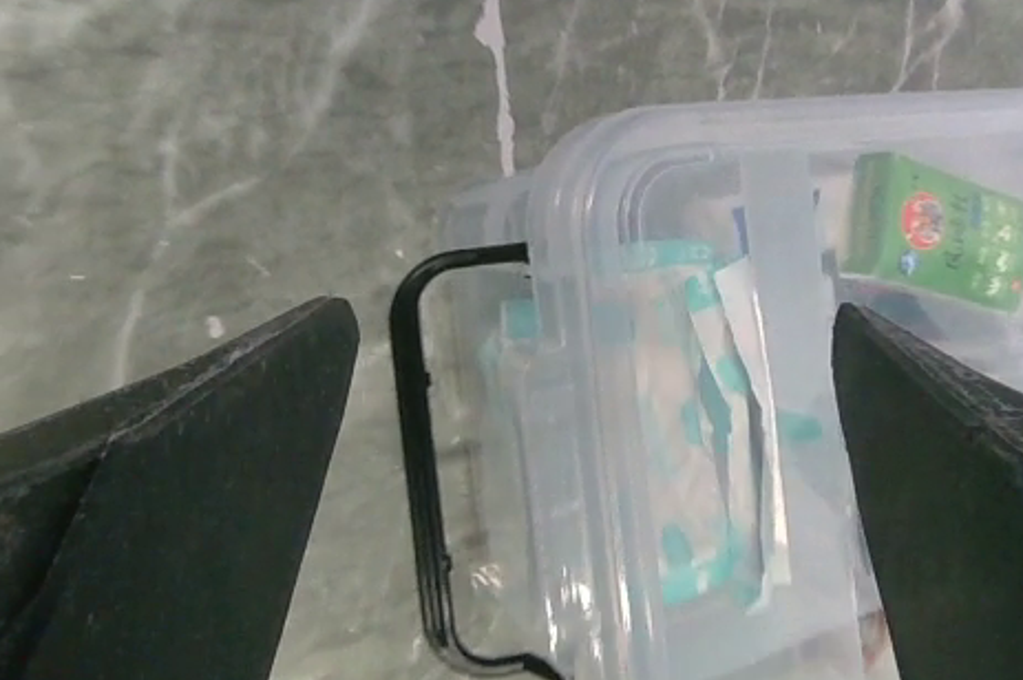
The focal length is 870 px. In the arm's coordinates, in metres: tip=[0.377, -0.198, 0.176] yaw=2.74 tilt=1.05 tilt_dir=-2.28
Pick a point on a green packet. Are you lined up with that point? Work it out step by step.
Green packet: pixel (929, 230)
Where the gripper would land if lowered vertically: (558, 324)
Offset right in the image ≈ 0.107 m
Offset up in the image ≈ 0.024 m
Image right, in the arm's axes = (cos(yaw), sin(yaw)) = (cos(2.74), sin(2.74)) = (-0.920, 0.391)
Image up, in the arm's axes = (-sin(yaw), cos(yaw)) = (-0.391, -0.920)
Move = offset right · image right + offset up · image up = 0.107 · (-0.920, 0.391) + 0.024 · (-0.391, -0.920) = (-0.108, 0.020) m
Target = tip + move = (0.377, -0.198) + (-0.108, 0.020) = (0.269, -0.178) m
Length of the move = √((-0.108)² + 0.020²) = 0.110 m
Lined up (within 0.02 m)? 0.110 ≥ 0.02, so no
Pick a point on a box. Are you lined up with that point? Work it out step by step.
Box: pixel (679, 546)
Where the gripper would land if lowered vertically: (558, 324)
Offset right in the image ≈ 0.032 m
Offset up in the image ≈ -0.049 m
Image right, in the arm's axes = (cos(yaw), sin(yaw)) = (cos(2.74), sin(2.74)) = (-0.920, 0.391)
Image up, in the arm's axes = (-sin(yaw), cos(yaw)) = (-0.391, -0.920)
Move = offset right · image right + offset up · image up = 0.032 · (-0.920, 0.391) + (-0.049) · (-0.391, -0.920) = (-0.010, 0.058) m
Target = tip + move = (0.377, -0.198) + (-0.010, 0.058) = (0.367, -0.140) m
Length of the move = √((-0.010)² + 0.058²) = 0.059 m
Lined up (within 0.02 m)? 0.059 ≥ 0.02, so no
